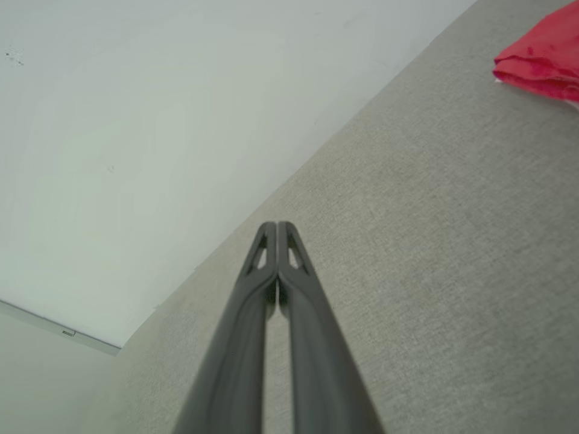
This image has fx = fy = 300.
Prompt: Find the distance between the spot at pixel (572, 86) and the camera. (Unit: mm)
Response: Approx. 161 mm.

Prompt: From the camera, how far is the spot at pixel (409, 171) (mm)?
Response: Approx. 254 mm.

Prompt: Is the distance from the camera to the spot at pixel (516, 372) smaller than the distance from the camera to the spot at pixel (120, 99)? Return a boolean.
Response: True

Prompt: Need depth of the spot at pixel (553, 248) from the camera. (Unit: mm)
Response: Approx. 152 mm.

Prompt: Does the camera see the spot at pixel (108, 182) at a greater distance than the spot at pixel (55, 339)? Return a boolean.
Response: False

Prompt: What's the straight distance from the spot at pixel (516, 372) over to the spot at pixel (409, 171) (mm)?
Response: Approx. 161 mm.

